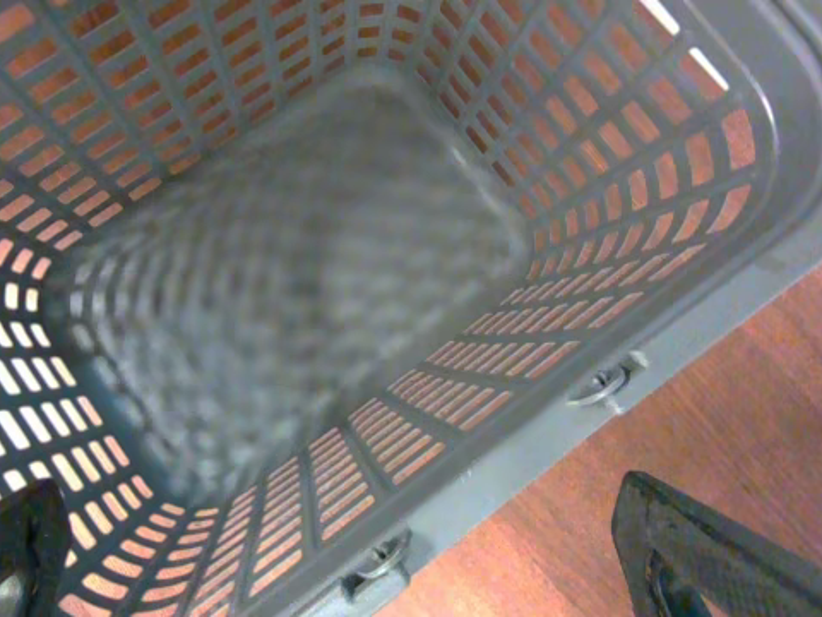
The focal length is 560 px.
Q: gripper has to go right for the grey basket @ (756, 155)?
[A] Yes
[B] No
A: [A]
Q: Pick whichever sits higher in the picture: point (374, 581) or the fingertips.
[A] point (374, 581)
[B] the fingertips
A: [B]
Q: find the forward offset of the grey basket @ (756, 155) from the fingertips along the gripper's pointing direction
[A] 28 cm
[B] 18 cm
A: [B]
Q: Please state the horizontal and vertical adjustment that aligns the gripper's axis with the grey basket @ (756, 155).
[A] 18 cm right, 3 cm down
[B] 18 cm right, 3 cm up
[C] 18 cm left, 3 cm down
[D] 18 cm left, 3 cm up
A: [B]
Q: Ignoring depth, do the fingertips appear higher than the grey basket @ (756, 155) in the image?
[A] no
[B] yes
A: [A]
